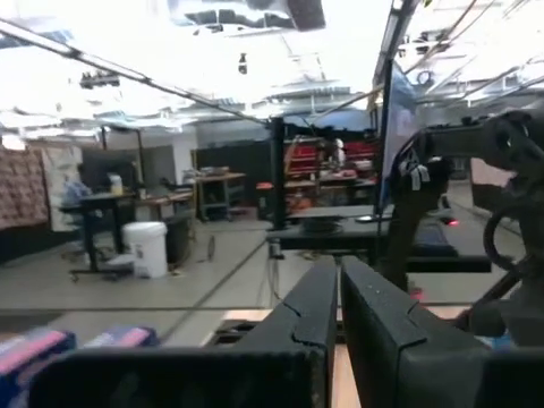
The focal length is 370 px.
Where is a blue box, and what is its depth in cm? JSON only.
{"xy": [124, 336], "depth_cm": 27.0}
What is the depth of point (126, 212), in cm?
440.6
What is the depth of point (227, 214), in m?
5.835
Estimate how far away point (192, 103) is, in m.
5.433
